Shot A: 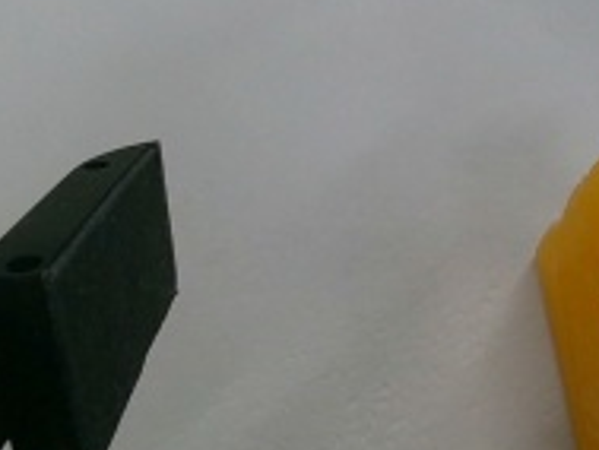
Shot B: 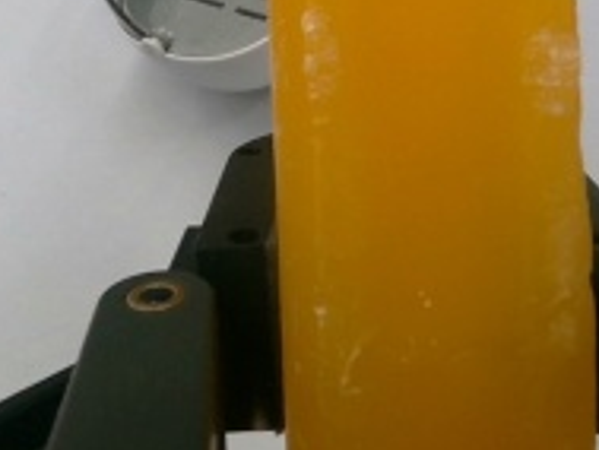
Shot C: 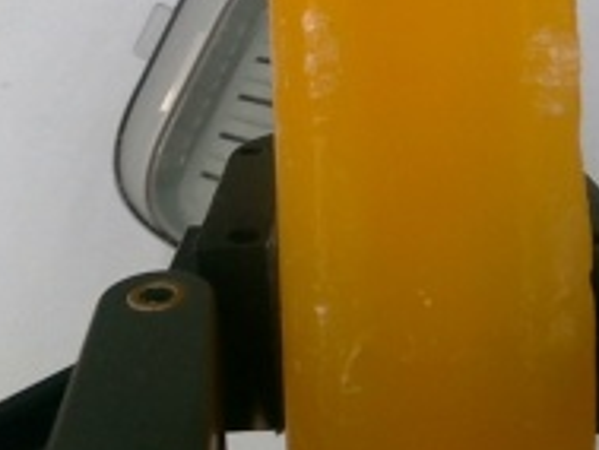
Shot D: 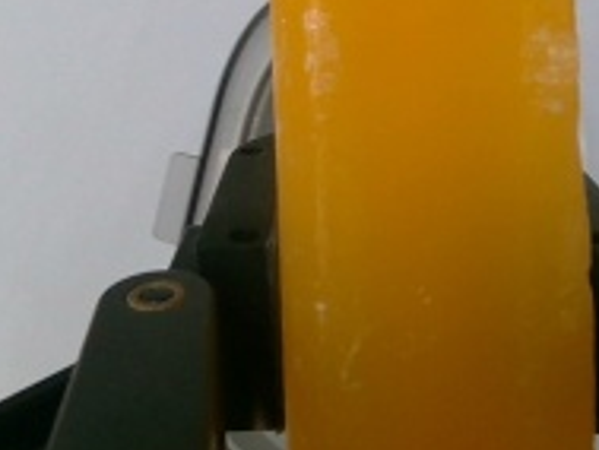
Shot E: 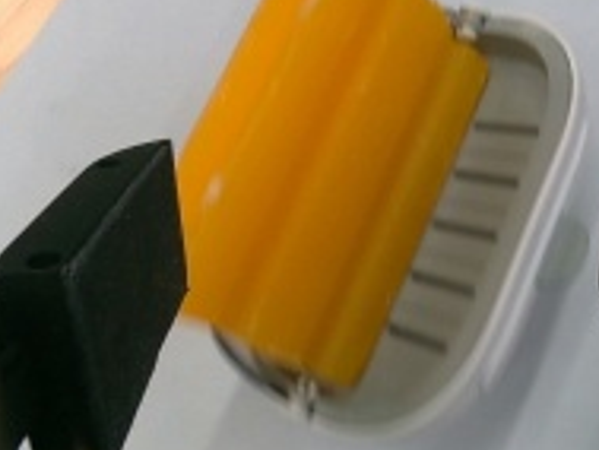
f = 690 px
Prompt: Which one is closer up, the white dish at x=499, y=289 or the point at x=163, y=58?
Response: the white dish at x=499, y=289

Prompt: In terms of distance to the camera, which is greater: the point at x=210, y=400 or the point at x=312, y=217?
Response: the point at x=210, y=400

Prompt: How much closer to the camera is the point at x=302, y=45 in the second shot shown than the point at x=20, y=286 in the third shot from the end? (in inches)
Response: 8.7 in

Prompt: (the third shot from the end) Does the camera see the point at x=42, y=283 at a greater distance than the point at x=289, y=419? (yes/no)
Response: yes

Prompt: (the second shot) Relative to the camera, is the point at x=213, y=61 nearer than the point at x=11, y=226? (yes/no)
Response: yes

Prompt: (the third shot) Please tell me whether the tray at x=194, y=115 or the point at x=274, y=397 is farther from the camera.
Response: the tray at x=194, y=115

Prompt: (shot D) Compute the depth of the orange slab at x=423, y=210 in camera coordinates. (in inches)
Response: 2.9 in

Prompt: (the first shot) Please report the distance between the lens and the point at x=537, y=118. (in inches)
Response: 8.1 in

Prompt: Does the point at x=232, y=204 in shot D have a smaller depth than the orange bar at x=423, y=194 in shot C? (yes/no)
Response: no

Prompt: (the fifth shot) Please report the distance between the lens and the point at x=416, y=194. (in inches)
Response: 7.9 in

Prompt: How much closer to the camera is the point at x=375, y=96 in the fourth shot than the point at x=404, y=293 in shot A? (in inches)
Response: 4.4 in

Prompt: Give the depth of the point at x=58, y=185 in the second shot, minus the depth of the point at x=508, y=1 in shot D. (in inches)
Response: 7.9 in

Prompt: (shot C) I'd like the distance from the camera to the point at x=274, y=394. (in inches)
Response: 3.4 in

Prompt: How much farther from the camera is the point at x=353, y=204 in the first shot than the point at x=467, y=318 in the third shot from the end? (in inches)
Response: 4.9 in

